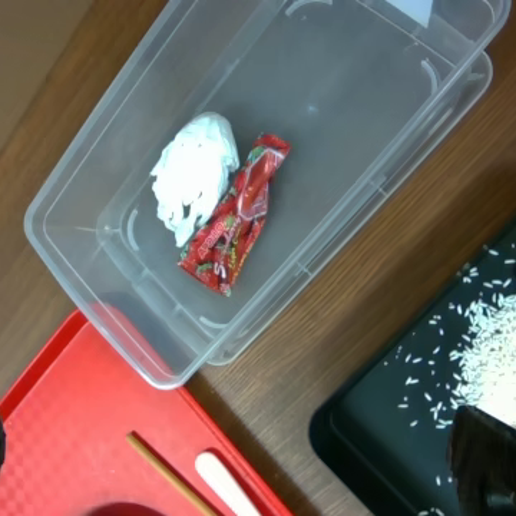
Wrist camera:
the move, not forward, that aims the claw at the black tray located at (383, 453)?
Jog 12.0cm right and 21.3cm down.
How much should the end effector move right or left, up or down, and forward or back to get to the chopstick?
The fingertips need to go 3.9cm left, 28.6cm down and 21.7cm forward.
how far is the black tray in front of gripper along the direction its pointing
Still 18.9cm.
